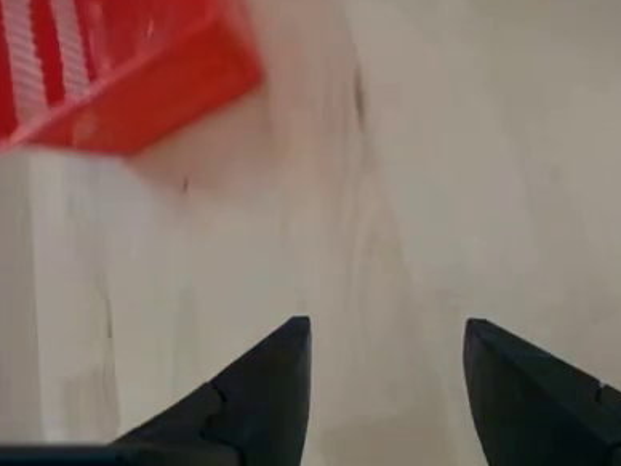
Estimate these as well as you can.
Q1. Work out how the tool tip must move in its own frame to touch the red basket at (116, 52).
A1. The hand-frame displacement from the fingertips to the red basket at (116, 52) is 12.8 cm left, 6.0 cm up and 19.0 cm forward.

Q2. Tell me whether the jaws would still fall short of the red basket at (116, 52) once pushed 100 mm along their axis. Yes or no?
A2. yes

